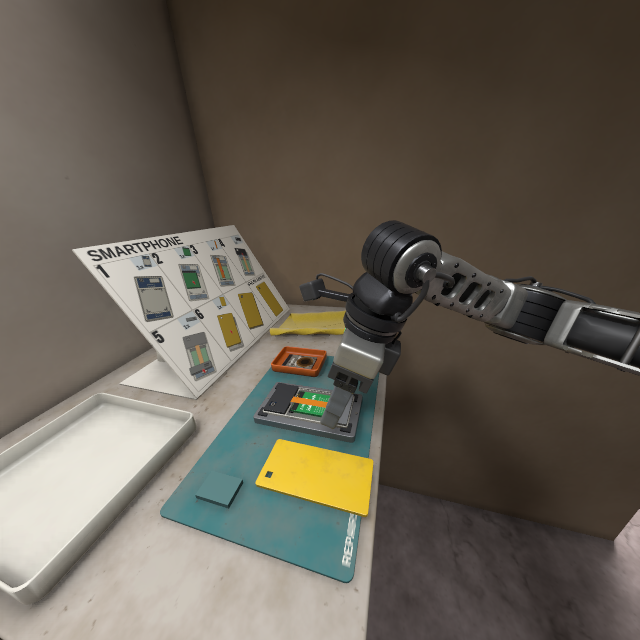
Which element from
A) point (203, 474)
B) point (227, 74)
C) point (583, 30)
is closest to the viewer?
point (203, 474)

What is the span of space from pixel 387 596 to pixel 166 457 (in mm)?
950

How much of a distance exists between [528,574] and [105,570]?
1.24m

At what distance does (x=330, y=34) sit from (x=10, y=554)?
3.199 feet

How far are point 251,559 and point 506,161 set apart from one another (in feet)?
2.69

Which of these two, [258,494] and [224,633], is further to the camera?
[258,494]

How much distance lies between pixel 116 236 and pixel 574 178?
994 mm

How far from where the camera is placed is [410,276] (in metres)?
0.23

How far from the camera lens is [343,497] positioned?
0.921 feet

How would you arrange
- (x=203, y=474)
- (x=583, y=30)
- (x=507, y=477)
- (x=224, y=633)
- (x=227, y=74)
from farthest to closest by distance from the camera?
(x=507, y=477) > (x=227, y=74) > (x=583, y=30) > (x=203, y=474) > (x=224, y=633)

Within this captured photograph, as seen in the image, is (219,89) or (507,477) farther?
(507,477)

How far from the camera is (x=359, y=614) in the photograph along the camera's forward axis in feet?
0.68

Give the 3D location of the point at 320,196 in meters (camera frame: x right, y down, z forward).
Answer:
(0.001, -0.343, 0.698)

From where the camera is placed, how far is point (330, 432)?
35.3 cm

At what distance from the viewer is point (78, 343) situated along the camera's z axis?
490 millimetres

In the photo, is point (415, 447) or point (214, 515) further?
point (415, 447)

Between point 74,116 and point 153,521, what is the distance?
675mm

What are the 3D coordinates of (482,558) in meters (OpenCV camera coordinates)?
(0.569, 0.836, 0.882)

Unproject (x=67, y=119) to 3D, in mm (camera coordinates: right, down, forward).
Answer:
(-452, -359, 451)

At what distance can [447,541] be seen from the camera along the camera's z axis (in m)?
0.93

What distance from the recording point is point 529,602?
2.563 ft

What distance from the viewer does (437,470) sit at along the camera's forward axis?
1.00m

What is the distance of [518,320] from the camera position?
37.2 centimetres
